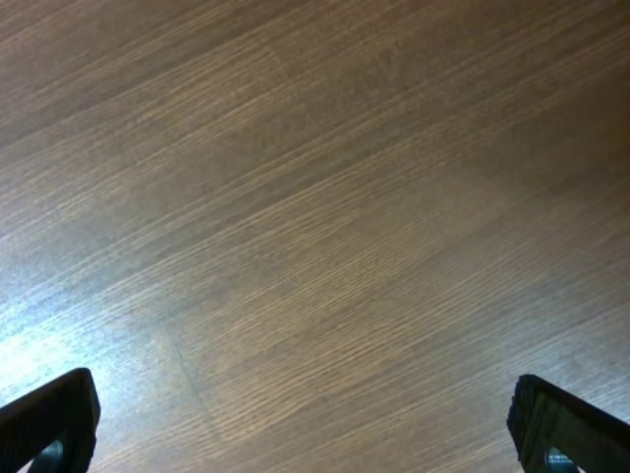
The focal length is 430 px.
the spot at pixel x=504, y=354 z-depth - 0.305 metres.
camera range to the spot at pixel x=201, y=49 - 0.305 metres.
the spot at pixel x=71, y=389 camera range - 0.083 metres.
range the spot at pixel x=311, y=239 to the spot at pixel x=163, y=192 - 0.113 metres.
